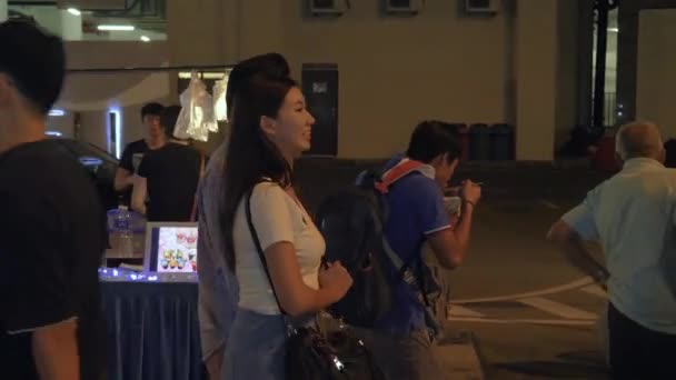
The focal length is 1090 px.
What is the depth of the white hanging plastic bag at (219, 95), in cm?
826.2
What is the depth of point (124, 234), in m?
6.262
